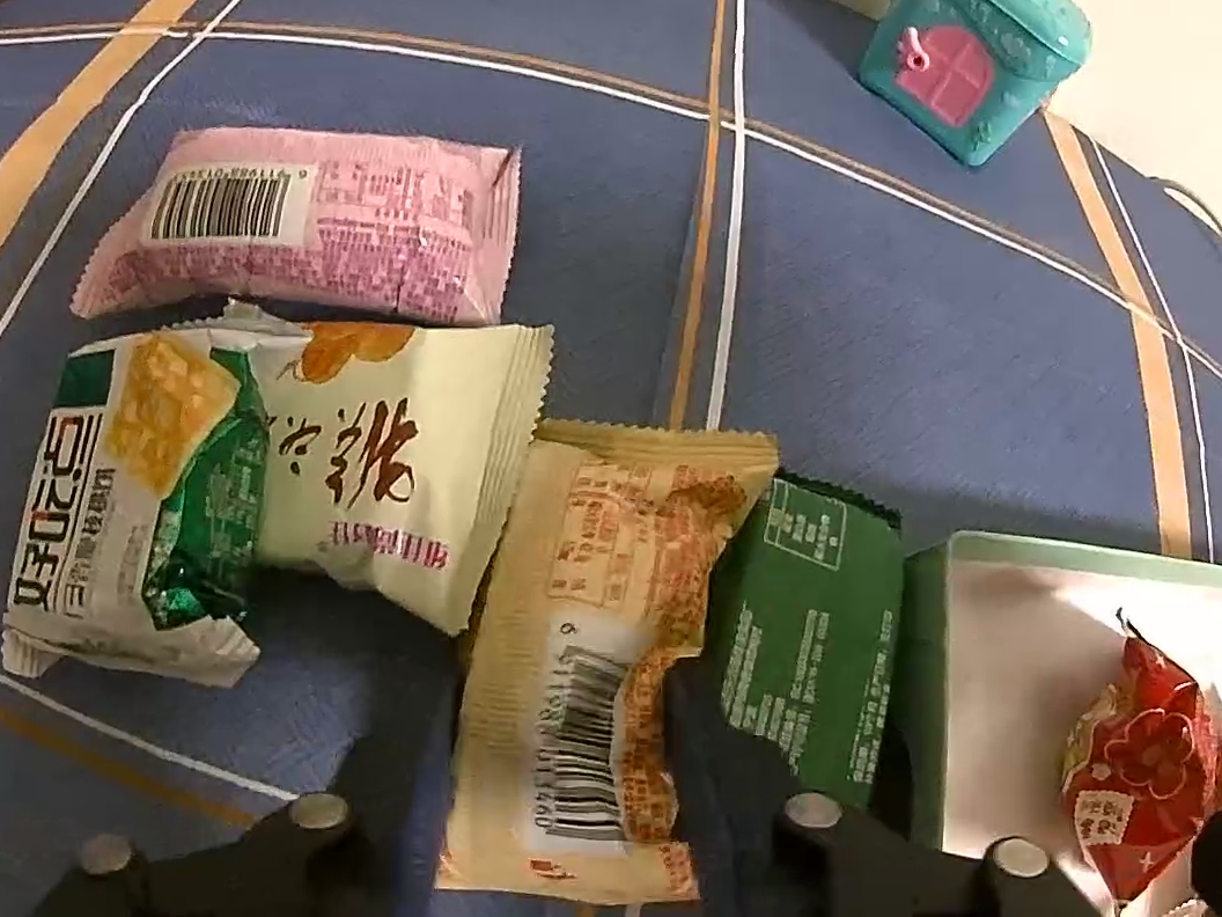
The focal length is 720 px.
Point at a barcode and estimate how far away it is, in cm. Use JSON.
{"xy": [574, 775], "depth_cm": 11.3}
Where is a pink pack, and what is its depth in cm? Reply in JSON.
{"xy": [400, 226], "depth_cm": 14.5}
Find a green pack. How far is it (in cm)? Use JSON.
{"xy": [805, 587], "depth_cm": 13.8}
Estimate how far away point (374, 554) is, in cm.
12.3
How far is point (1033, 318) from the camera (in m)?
0.216
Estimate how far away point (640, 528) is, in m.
0.124
